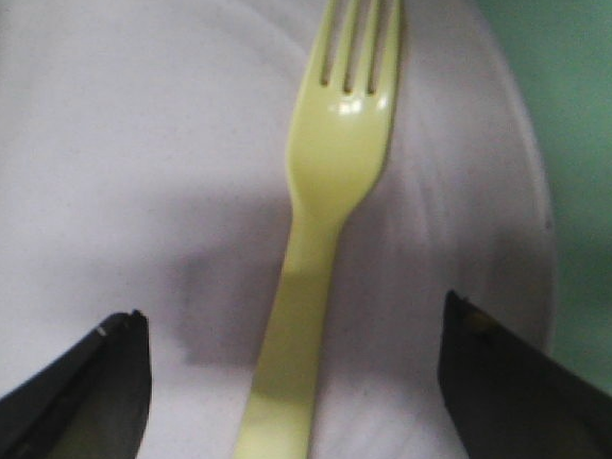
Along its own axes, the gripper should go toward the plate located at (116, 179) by 4.8 cm to the left and 2.7 cm up.
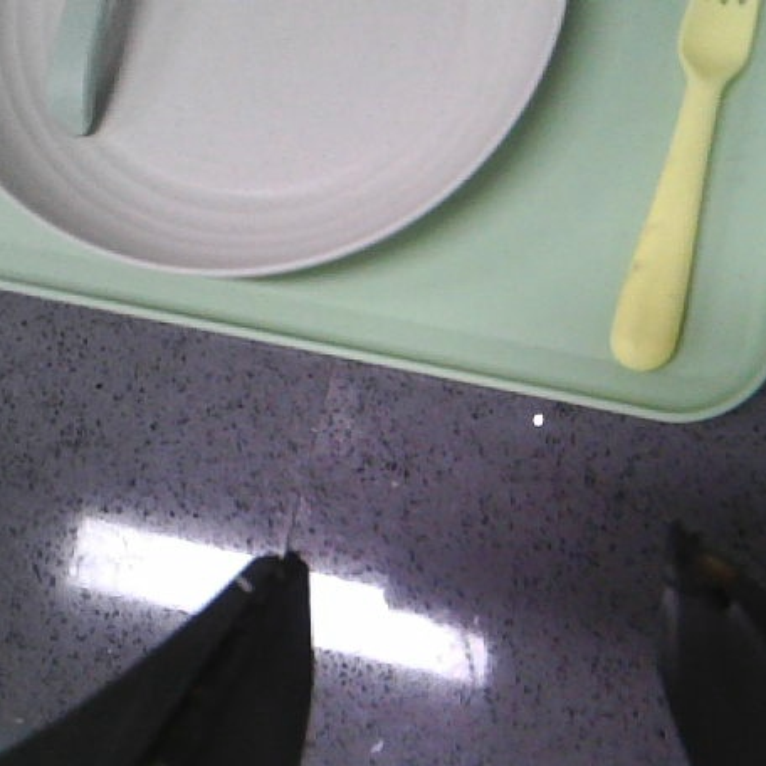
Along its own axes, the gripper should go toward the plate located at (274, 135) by 7.4 cm to the left and 4.9 cm up.
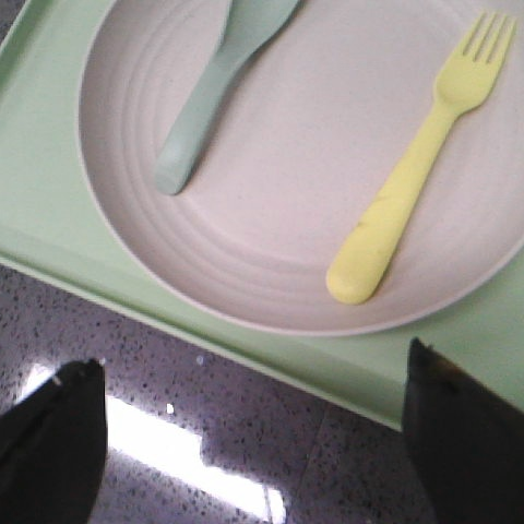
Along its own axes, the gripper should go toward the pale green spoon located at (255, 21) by 0.3 cm to the right and 8.4 cm up.
